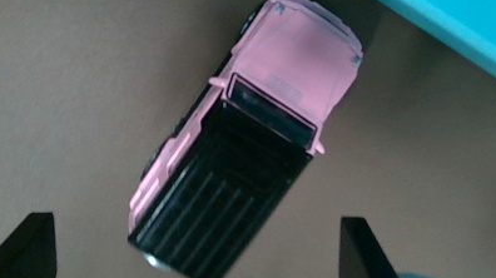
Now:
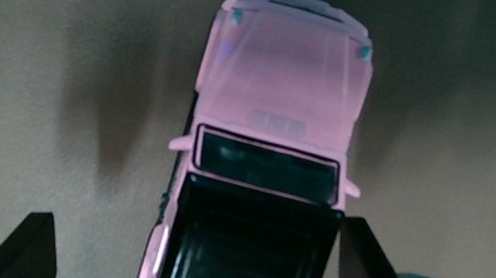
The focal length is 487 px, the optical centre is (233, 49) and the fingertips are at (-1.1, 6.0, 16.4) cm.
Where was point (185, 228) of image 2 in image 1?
[209, 134]
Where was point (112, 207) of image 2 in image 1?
[143, 113]
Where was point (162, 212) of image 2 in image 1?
[178, 127]
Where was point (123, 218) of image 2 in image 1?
[147, 123]
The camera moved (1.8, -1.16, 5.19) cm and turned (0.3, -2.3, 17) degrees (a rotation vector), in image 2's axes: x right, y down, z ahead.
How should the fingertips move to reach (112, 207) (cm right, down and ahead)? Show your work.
Same point in image 1: (143, 113)
Lens distortion: small
Without the rotation = (143, 113) rotated by (-0.3, 2.3, -17) degrees = (186, 136)
Shift in x = 186 − 112 = 74 px
Pixels from centre = 186 − 233 = -47 px
Depth = (focal length × move right − pixels from centre × move ahead) ÷ shift = (487 × 1.8 − (-47) × 5.19) ÷ 74 = (876.6 − (-243.93)) ÷ 74 = 1120.53 ÷ 74 = 15.1 cm
Right of the camera = (x − centre x) × depth ÷ focal length = (112 − 233) × 15.1 ÷ 487 = -3.8 cm
Down from the camera = (y − centre y) × depth ÷ focal length = (207 − 49) × 15.1 ÷ 487 = 4.9 cm
From the fingertips = (right, down, depth) − fingertips = (-3.8, 4.9, 15.1) − (-1.1, 6.0, 16.4) = (-2.7, -1.1, -1.3) cm
Between the fingers? maybe
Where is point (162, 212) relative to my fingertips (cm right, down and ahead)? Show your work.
Same point in image 1: (178, 127)
Lens distortion: small
Without the rotation = (178, 127) rotated by (-0.3, 2.3, -17) degrees = (223, 139)
Shift in y = 139 − 212 = -73 px
Pixels from centre = 139 − 49 = 90 px
Depth = (focal length × move down − pixels from centre × move ahead) ÷ shift = (487 × (-1.16) − 90 × 5.19) ÷ (-73) = (-564.92 − 467.1) ÷ (-73) = -1032.02 ÷ (-73) = 14.1 cm
Right of the camera = (x − centre x) × depth ÷ focal length = (162 − 233) × 14.1 ÷ 487 = -2.1 cm
Down from the camera = (y − centre y) × depth ÷ focal length = (212 − 49) × 14.1 ÷ 487 = 4.7 cm
From the fingertips = (right, down, depth) − fingertips = (-2.1, 4.7, 14.1) − (-1.1, 6.0, 16.4) = (-1.0, -1.3, -2.3) cm
Between the fingers? maybe
